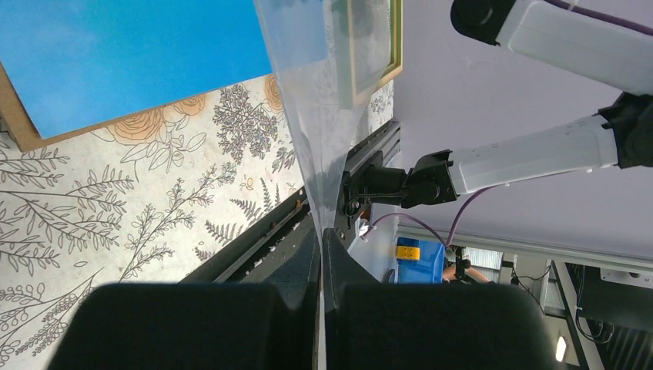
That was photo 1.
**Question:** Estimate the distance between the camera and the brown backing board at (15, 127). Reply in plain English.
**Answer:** The image puts the brown backing board at (15, 127) at a depth of 12.5 cm.

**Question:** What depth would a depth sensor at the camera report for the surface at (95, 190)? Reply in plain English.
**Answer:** In this image, the depth of the surface at (95, 190) is roughly 16.0 cm.

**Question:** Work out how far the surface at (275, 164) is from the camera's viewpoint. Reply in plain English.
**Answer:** As far as I can tell, the surface at (275, 164) is 31.2 cm from the camera.

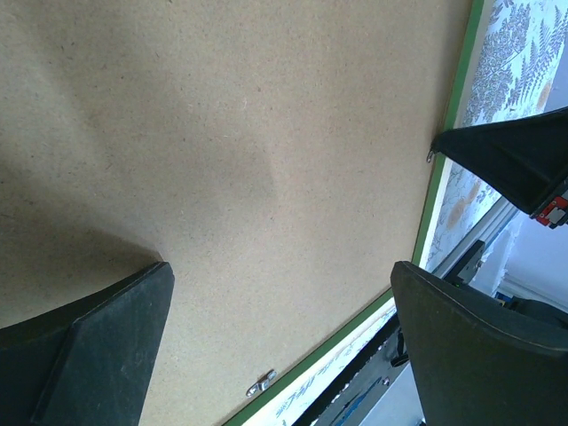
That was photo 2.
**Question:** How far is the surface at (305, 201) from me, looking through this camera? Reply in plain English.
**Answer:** From the lens, the surface at (305, 201) is about 19.8 cm away.

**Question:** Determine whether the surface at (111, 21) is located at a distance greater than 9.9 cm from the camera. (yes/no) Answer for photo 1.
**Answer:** Yes

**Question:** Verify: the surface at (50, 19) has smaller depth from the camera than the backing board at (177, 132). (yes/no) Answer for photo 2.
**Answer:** Yes

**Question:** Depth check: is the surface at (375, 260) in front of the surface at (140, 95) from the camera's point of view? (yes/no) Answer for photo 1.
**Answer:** No

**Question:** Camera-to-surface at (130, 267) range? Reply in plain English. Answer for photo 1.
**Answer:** The depth at the surface at (130, 267) is 18.2 cm.

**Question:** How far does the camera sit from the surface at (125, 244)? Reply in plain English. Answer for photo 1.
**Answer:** Looking through the camera, the surface at (125, 244) is about 17.8 cm away.

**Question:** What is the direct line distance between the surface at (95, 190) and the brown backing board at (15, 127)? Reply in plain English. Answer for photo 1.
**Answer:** The vector from the surface at (95, 190) to the brown backing board at (15, 127) has a length of 4.3 cm.

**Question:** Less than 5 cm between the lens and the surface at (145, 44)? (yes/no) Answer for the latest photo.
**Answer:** No

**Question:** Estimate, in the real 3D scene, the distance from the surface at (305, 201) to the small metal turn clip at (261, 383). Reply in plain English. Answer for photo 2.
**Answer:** The direct distance between the surface at (305, 201) and the small metal turn clip at (261, 383) works out to 12.8 cm.

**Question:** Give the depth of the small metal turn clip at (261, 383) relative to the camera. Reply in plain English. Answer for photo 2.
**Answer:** The small metal turn clip at (261, 383) appears at a camera distance of 24.5 cm.

